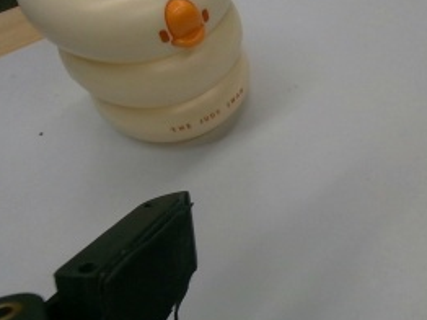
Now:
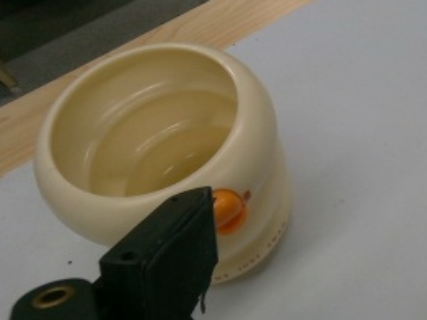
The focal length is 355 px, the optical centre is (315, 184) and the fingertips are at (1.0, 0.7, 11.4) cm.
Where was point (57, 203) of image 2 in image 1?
[34, 7]
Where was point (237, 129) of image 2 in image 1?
out of view
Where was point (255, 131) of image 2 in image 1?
out of view
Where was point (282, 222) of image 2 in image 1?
[240, 88]
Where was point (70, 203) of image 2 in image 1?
[47, 1]
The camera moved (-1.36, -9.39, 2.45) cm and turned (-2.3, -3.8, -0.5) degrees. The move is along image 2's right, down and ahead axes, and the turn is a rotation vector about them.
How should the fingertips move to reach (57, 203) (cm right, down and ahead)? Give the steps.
In image 1: (34, 7)
Lens distortion: small
With the camera's turn undone = (34, 7) rotated by (2.3, 3.8, 0.5) degrees = (67, -4)
Disparity in y = -4 - 203 = -207 px
Pixels from centre = -4 - 184 = -188 px
Depth = (focal length * move down - pixels from centre * move ahead) / disparity = (355 * (-9.39) - (-188) * 2.45) / (-207) = (-3333.45 - (-460.6)) / (-207) = -2872.85 / (-207) = 13.9 cm
Right of the camera = (x - centre x) * depth / focal length = (57 - 315) * 13.9 / 355 = -10.1 cm
Down from the camera = (y - centre y) * depth / focal length = (203 - 184) * 13.9 / 355 = 0.7 cm
From the fingertips = (right, down, depth) - fingertips = (-10.1, 0.7, 13.9) - (1.0, 0.7, 11.4) = (-11.1, 0.0, 2.5) cm
Between the fingers? no
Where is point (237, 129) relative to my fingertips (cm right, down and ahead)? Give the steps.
In image 1: out of view, so can't triangulate
Depth by eye ~ 14.2 cm
Right of the camera = (x - centre x) * depth / focal length = (237 - 315) * 14.2 / 355 = -3.1 cm
Down from the camera = (y - centre y) * depth / focal length = (129 - 184) * 14.2 / 355 = -2.2 cm
From the fingertips = (right, down, depth) - fingertips = (-3.1, -2.2, 14.2) - (1.0, 0.7, 11.4) = (-4.1, -2.9, 2.8) cm
Between the fingers? no
